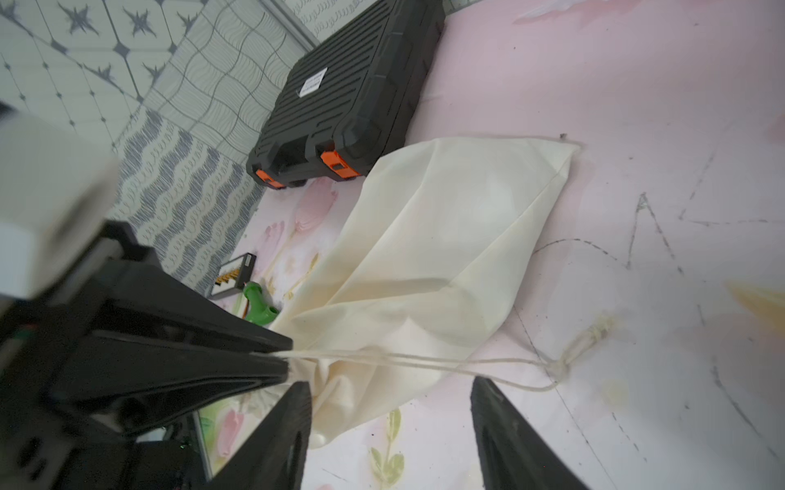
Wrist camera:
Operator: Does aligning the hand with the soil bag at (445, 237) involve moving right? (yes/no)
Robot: Yes
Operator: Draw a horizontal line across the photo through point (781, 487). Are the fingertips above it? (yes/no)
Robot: Yes
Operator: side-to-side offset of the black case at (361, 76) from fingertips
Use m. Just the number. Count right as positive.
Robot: -0.039
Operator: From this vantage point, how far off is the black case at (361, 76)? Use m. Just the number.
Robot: 0.359
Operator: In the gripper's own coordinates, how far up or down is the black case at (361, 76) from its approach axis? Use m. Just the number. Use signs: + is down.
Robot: -0.105
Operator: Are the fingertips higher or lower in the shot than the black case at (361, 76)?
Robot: Lower
